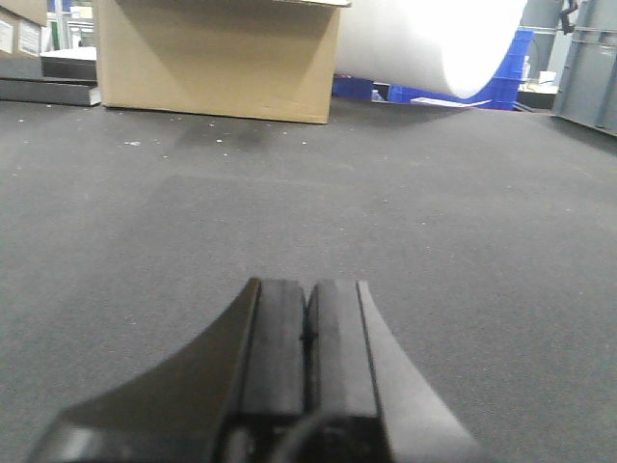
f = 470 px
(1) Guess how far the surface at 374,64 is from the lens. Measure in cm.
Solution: 113.7 centimeters
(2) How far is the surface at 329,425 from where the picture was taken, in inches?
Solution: 2.8 inches
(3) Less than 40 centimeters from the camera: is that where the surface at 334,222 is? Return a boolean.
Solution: false
